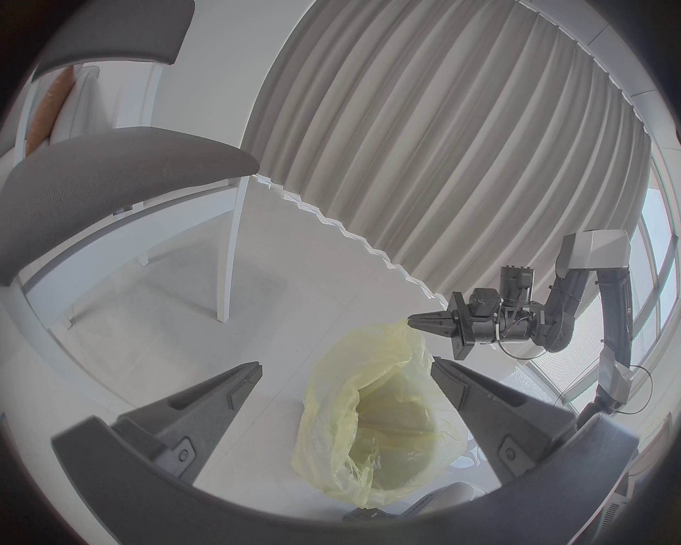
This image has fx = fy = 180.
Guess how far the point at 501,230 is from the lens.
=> 0.986 metres
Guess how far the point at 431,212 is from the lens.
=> 1.129 metres
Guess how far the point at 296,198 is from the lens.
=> 1.533 metres
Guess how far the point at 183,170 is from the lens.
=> 0.135 metres
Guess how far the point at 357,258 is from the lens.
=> 1.206 metres
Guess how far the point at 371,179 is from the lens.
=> 1.214 metres
